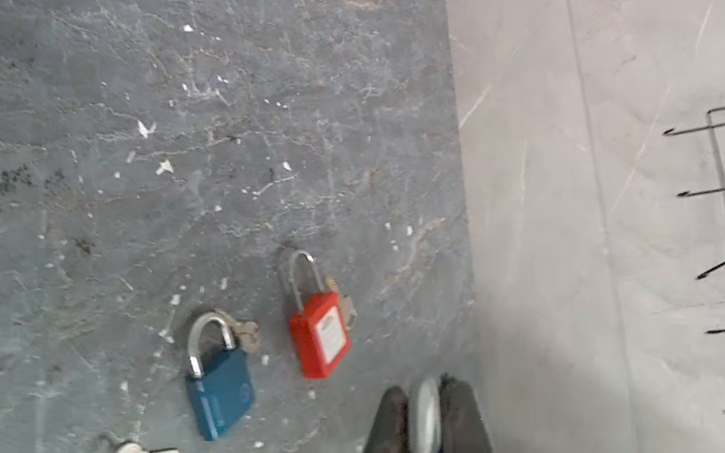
Input: Find out if pixel 129,354 is farther than 18 cm from the camera
Output: Yes.
Input: How much distance separates the camera from pixel 392,356?
Output: 54.9 cm.
Input: In terms of depth, which comes first from the camera: pixel 453,147 or pixel 57,120?
Output: Pixel 57,120.
Input: Estimate, in the real 3D scene, the distance from pixel 129,354 to pixel 453,147.
Output: 52.0 cm.
